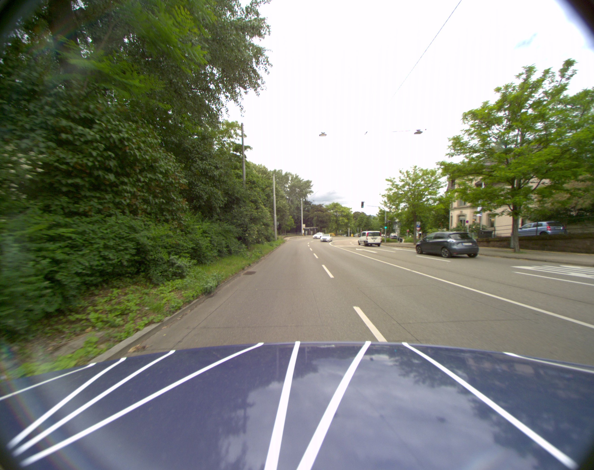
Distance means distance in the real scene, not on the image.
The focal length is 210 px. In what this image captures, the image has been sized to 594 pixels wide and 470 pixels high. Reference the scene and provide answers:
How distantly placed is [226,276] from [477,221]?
3935 cm

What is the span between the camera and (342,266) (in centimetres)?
1078

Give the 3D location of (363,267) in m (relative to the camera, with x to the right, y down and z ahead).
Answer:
(3.24, 1.47, 10.35)

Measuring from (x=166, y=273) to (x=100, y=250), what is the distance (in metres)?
1.81

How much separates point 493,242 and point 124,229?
75.1ft

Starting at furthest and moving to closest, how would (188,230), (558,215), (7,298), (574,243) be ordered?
(558,215) → (574,243) → (188,230) → (7,298)

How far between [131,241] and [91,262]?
3.01 ft

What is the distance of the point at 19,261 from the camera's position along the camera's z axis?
2923 millimetres

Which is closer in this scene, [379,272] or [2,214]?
[2,214]

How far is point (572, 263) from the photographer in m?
8.86

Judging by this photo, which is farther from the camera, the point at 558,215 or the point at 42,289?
the point at 558,215

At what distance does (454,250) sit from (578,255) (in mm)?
6237

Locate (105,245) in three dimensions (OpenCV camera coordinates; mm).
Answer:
(-3540, 146, 3837)

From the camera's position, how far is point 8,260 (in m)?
2.76

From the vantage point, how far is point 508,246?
612 inches

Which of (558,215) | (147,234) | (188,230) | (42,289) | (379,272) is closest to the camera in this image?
(42,289)

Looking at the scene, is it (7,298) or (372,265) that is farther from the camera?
(372,265)

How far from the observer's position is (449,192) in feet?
73.6

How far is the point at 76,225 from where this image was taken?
4099 mm

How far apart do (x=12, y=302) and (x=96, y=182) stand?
7.90 ft

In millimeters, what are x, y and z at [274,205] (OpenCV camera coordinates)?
(-3860, -5198, 34230)

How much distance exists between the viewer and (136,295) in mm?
4549

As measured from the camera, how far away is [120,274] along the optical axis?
4259 mm
